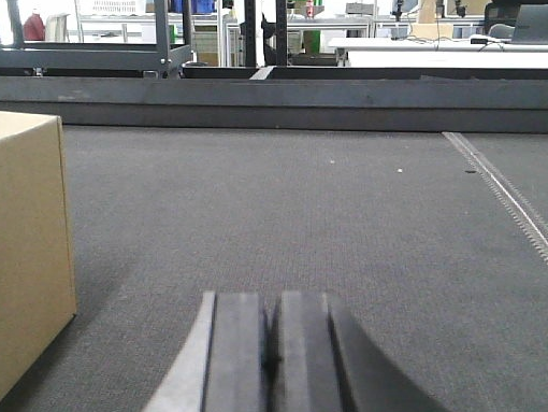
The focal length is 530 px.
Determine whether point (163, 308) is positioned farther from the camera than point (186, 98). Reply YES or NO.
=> NO.
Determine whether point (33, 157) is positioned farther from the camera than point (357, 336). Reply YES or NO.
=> YES.
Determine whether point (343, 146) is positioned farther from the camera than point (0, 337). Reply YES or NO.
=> YES.
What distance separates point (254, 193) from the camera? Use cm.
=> 63.1
